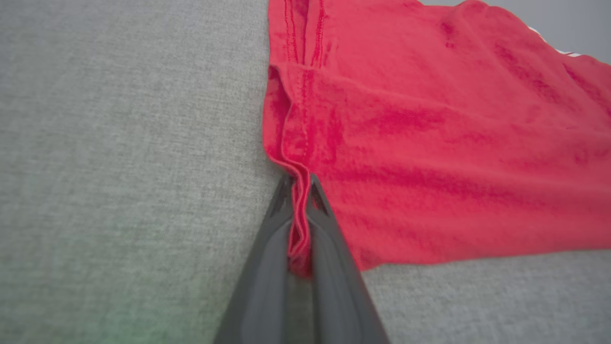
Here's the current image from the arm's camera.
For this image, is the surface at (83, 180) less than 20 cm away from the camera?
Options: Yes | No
Yes

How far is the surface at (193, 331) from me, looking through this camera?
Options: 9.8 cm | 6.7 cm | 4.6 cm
6.7 cm

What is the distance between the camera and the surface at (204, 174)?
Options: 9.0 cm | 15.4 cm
9.0 cm

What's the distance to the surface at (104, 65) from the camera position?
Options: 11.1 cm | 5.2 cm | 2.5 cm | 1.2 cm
11.1 cm

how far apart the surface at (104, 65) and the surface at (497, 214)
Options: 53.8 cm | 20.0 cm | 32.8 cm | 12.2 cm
20.0 cm

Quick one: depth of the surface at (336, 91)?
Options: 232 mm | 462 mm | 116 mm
116 mm

